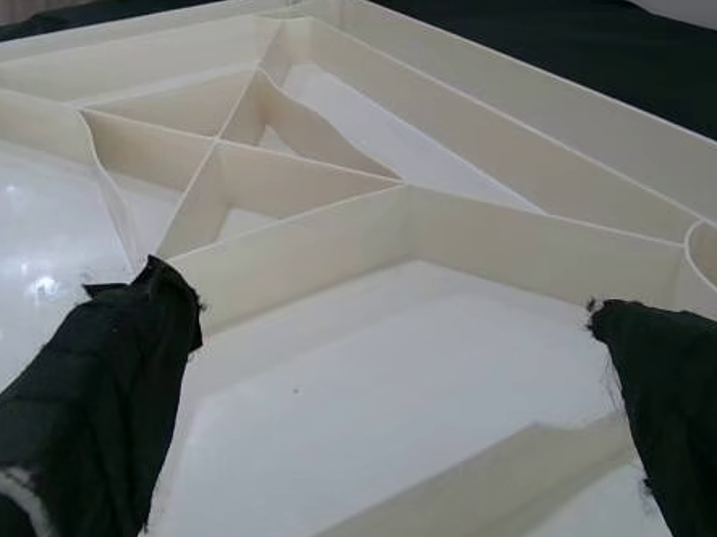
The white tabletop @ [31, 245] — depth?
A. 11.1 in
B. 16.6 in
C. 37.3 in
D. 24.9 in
A. 11.1 in
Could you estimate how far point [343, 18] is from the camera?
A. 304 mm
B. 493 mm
B. 493 mm
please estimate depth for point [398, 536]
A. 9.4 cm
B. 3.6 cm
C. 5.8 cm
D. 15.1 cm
D. 15.1 cm
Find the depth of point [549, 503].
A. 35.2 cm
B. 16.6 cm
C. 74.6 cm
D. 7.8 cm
B. 16.6 cm
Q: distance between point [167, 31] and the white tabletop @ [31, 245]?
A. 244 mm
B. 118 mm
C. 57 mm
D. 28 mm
A. 244 mm
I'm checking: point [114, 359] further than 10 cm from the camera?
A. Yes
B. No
B. No
